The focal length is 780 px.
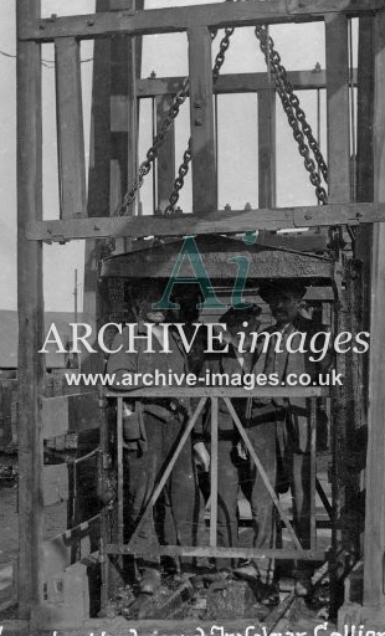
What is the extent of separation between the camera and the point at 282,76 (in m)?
5.01

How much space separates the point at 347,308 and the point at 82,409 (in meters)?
2.05

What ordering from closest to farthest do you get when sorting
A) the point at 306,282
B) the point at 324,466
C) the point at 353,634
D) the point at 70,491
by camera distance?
the point at 353,634 < the point at 70,491 < the point at 306,282 < the point at 324,466

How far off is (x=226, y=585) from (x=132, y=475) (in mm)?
1053

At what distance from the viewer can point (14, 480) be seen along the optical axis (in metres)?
12.9

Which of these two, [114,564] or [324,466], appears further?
[324,466]

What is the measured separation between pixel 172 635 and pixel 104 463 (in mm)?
1427

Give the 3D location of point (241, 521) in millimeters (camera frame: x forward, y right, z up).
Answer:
(6672, 420, -1738)

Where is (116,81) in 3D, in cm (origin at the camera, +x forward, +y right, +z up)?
(728, -71, 221)

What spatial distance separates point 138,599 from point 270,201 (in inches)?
182

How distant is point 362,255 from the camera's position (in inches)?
218

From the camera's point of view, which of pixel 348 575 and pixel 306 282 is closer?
pixel 348 575

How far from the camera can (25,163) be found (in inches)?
197

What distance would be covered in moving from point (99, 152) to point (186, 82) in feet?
8.16

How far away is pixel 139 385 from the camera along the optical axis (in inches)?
209

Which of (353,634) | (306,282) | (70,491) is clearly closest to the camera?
(353,634)

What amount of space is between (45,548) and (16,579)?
17.4 inches

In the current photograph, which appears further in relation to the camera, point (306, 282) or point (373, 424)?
point (306, 282)

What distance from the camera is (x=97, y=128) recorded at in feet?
24.4

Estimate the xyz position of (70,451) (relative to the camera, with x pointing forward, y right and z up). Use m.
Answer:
(11.16, -1.74, -1.90)

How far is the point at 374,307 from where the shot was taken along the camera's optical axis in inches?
182

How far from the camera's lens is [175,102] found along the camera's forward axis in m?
5.14

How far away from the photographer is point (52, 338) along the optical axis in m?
5.41
